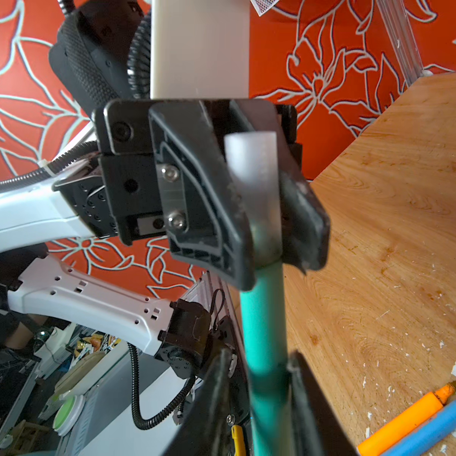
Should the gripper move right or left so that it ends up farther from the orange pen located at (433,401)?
Left.
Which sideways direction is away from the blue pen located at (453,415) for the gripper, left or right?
Left.
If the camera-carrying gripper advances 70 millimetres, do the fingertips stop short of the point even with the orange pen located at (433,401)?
Yep.
